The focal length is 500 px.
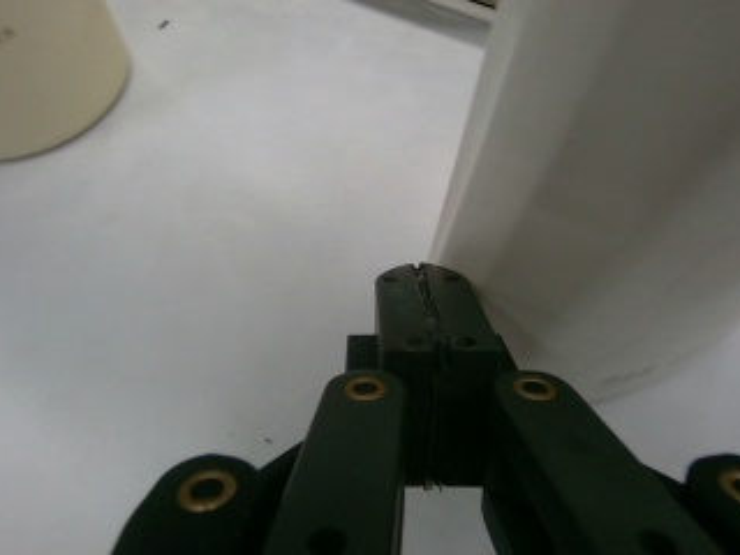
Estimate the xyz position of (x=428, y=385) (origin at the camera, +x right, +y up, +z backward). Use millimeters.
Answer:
(9, -17, -78)

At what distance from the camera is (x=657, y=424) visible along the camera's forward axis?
0.424ft

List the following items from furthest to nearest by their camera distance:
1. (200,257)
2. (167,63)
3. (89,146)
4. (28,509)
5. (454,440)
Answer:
(167,63) > (89,146) > (200,257) > (28,509) > (454,440)

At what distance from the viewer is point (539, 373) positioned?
74mm

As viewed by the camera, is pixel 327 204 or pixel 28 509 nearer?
pixel 28 509

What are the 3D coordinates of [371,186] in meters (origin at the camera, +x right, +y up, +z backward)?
(0.000, 0.030, -0.166)

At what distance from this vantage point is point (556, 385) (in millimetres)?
71

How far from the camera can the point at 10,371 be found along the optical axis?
134 mm

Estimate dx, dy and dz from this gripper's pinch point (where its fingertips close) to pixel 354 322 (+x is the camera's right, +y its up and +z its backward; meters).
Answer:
(-0.014, -0.006, -0.030)

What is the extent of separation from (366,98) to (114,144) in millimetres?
90

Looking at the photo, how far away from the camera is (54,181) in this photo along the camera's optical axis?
0.542 feet

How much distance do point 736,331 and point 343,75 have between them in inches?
6.14

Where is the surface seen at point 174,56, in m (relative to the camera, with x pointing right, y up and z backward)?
(-0.076, 0.086, -0.196)

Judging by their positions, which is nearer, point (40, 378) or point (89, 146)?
point (40, 378)

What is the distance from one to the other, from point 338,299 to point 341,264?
0.45 inches

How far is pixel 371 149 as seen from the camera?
0.174m

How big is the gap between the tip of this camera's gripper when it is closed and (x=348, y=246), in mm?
48

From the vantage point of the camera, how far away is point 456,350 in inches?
3.02

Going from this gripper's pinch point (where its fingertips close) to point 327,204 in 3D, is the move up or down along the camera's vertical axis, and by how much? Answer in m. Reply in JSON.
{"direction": "up", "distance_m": 0.030}

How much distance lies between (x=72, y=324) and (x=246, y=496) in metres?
0.110

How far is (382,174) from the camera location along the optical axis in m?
0.168

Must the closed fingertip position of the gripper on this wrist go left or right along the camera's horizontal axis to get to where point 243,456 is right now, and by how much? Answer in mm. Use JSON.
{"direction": "left", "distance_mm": 41}

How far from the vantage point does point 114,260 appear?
15.1 cm

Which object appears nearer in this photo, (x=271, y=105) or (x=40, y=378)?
(x=40, y=378)

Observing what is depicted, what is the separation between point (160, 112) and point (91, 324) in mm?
84

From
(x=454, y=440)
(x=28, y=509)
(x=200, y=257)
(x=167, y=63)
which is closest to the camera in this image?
(x=454, y=440)

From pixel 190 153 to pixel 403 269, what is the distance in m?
0.098
